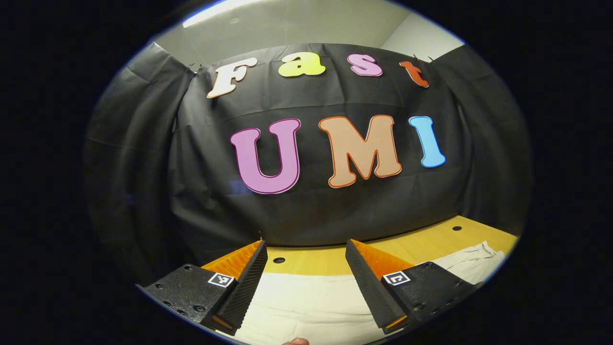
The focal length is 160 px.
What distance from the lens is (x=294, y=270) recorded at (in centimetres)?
48.1

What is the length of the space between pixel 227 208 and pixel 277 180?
30.2 cm

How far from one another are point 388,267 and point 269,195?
582 millimetres

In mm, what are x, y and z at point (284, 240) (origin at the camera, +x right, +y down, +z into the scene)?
(-104, 345, 666)

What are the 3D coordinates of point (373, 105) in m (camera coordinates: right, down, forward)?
(0.290, -0.347, 0.554)

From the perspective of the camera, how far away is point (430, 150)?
0.54 m

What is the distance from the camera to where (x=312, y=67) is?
55.2 centimetres

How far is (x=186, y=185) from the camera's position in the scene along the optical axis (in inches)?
23.98

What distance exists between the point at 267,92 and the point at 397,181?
0.73 m

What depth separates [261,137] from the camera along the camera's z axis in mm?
594

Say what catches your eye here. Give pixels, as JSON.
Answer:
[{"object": "trousers", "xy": [306, 302]}]

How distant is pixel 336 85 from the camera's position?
555 millimetres

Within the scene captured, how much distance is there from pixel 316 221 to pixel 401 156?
1.616 feet

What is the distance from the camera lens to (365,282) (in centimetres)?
7.8

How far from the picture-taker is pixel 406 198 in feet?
1.93
